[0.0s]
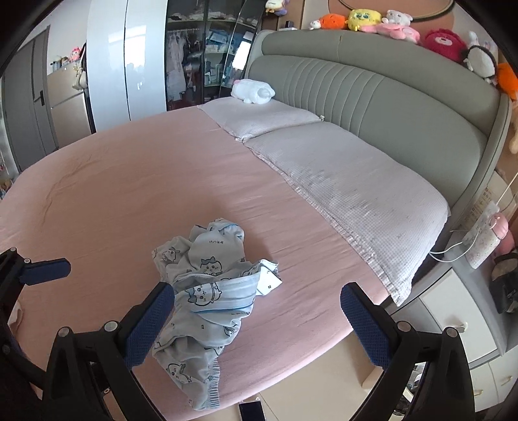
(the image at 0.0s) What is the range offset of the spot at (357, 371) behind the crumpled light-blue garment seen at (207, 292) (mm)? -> 331
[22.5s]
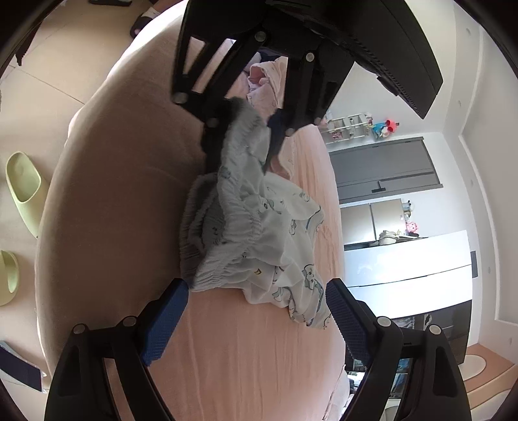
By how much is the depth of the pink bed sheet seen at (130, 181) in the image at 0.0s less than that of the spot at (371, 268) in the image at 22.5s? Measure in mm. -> 1237
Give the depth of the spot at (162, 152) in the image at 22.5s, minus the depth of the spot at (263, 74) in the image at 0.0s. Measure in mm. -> -864
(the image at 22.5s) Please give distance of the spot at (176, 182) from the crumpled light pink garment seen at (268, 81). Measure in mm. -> 218
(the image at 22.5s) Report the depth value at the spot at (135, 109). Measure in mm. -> 101
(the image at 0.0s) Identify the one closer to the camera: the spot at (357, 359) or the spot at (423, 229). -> spot at (423, 229)
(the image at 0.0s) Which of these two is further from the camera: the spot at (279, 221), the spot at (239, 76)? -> spot at (239, 76)
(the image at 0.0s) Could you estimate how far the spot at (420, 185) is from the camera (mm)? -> 427
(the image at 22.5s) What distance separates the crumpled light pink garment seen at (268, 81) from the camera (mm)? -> 237
